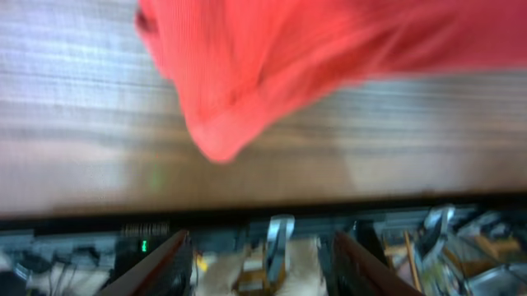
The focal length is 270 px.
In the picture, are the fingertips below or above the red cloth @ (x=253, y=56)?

below

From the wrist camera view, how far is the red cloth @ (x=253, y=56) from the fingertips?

4.1 inches

